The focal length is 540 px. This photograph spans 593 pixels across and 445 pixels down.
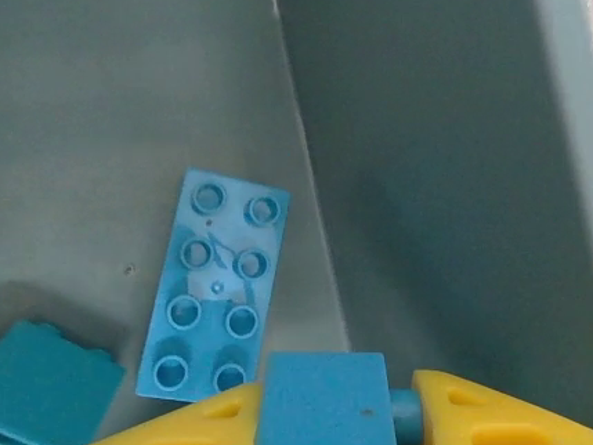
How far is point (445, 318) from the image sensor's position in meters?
0.123

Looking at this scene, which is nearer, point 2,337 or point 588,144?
point 588,144

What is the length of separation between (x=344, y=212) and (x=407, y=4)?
70 mm

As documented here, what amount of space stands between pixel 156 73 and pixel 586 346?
14.4cm

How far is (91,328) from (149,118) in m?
0.066

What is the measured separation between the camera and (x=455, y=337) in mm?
120

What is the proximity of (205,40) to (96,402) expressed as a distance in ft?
0.374

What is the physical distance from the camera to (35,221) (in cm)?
16.1

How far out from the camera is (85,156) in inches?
6.53

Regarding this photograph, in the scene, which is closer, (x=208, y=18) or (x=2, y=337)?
(x=2, y=337)

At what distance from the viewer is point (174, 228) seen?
0.505 ft

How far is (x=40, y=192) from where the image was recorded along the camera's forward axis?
0.162 metres

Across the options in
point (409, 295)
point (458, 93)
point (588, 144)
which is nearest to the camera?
point (588, 144)

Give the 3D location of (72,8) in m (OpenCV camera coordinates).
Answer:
(-0.069, -0.066, 0.168)

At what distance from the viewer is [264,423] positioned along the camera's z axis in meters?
0.074

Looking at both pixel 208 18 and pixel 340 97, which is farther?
pixel 208 18

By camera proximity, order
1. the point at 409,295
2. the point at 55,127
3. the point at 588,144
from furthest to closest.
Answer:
the point at 55,127 → the point at 409,295 → the point at 588,144

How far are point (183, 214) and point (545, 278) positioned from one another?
3.91 inches

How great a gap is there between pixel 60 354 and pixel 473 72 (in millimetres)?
125

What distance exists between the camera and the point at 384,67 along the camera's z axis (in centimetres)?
12.7

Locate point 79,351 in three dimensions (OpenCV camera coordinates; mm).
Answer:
(-59, 35, 152)

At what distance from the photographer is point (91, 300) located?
16.4cm

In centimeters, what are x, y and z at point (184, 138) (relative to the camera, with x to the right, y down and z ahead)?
(-3.6, -2.7, 17.4)
